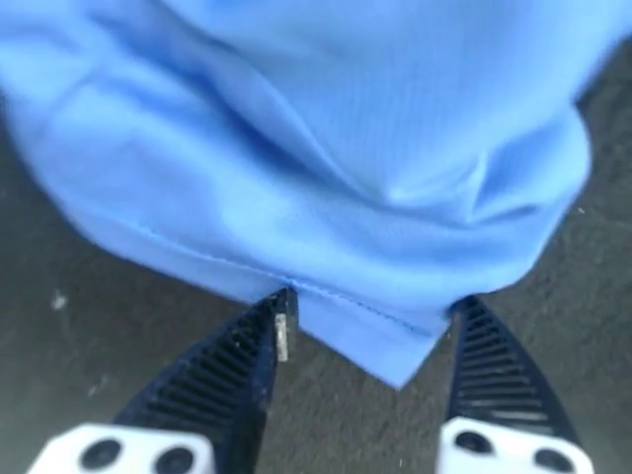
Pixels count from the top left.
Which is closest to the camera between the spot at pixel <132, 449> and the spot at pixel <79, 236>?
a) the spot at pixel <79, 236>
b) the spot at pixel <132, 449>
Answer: b) the spot at pixel <132, 449>
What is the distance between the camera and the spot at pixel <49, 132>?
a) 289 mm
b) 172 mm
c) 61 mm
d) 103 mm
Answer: d) 103 mm
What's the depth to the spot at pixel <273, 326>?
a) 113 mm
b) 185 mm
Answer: a) 113 mm
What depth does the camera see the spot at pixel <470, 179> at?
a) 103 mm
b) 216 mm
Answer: a) 103 mm
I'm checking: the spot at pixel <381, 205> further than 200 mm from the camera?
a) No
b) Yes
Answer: a) No
